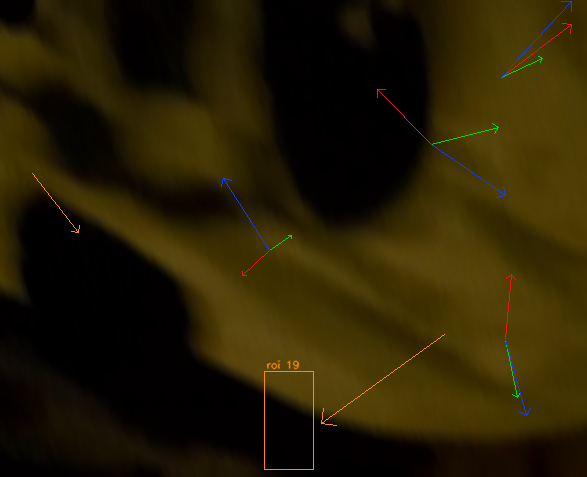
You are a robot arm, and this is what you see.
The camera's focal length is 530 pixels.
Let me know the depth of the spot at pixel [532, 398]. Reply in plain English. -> In this image, the depth of the spot at pixel [532, 398] is roughly 0.373 m.
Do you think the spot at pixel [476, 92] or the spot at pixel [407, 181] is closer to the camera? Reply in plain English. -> Looking at the spot at pixel [476, 92] and the spot at pixel [407, 181], what sits nearer the lens is the spot at pixel [476, 92].
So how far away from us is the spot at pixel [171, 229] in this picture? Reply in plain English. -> The spot at pixel [171, 229] sits 0.305 m from the camera.
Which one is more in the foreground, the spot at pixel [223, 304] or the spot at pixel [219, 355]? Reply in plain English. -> Between the spot at pixel [223, 304] and the spot at pixel [219, 355], the lens is nearest to the spot at pixel [223, 304].
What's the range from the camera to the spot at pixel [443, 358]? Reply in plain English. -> From the lens, the spot at pixel [443, 358] is about 0.354 m away.
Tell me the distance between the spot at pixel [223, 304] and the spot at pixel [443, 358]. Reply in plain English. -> The straight-line distance between the spot at pixel [223, 304] and the spot at pixel [443, 358] is 0.162 m.
